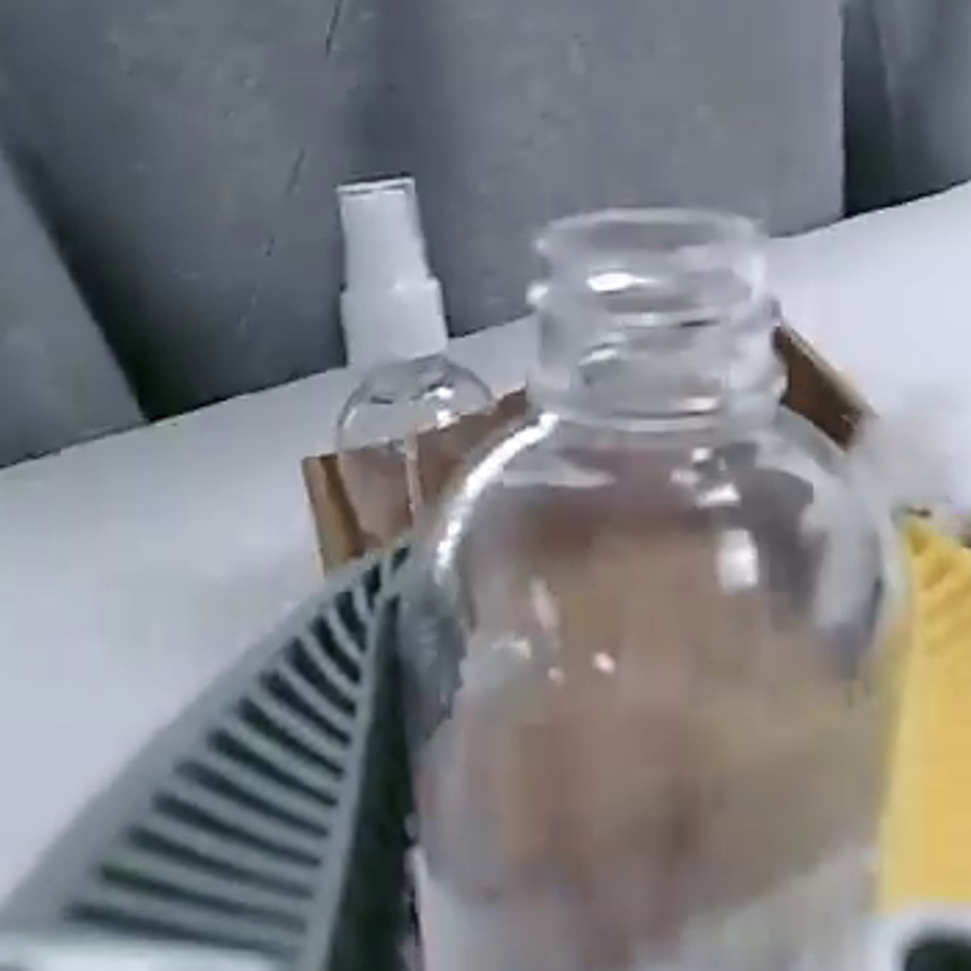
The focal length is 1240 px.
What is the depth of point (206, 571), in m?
0.416
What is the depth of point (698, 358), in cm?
10.1
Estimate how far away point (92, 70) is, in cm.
43.7
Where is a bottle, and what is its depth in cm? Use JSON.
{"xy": [657, 596], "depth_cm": 9.5}
